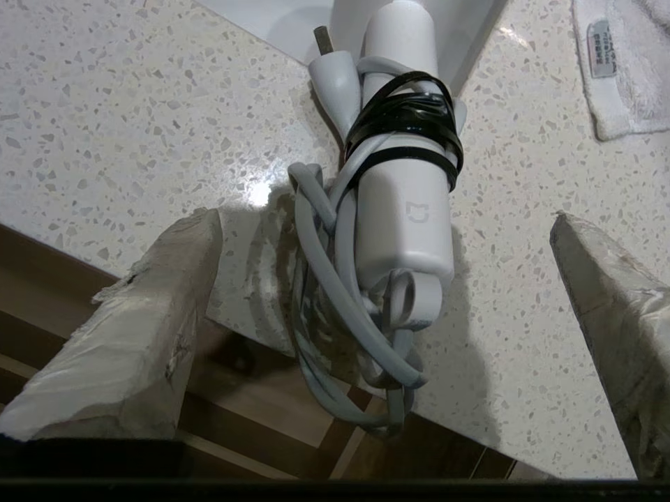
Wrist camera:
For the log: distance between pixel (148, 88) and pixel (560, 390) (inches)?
9.7 inches

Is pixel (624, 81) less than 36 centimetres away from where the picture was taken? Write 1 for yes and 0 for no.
1

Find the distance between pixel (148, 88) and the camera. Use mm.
195 millimetres

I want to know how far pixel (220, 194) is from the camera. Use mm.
201 millimetres

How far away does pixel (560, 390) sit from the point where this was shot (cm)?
22.7 centimetres

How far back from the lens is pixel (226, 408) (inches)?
29.4 inches

